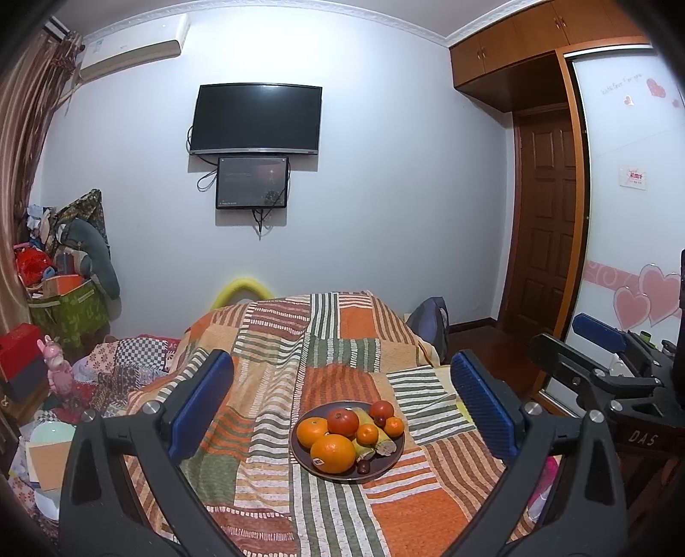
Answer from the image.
[INFO] point 478,76 depth estimate (millimeters): 1293
[INFO] distance between point 394,498 and point 148,366 (millimeters): 899
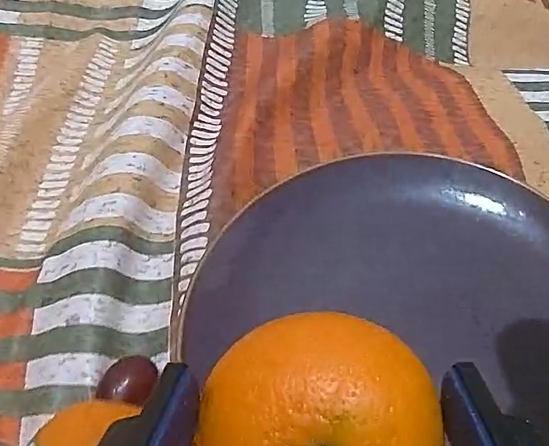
[INFO] point 490,28 depth estimate (millimeters): 391
[INFO] distance between point 363,3 and point 150,420 (millimeters): 332
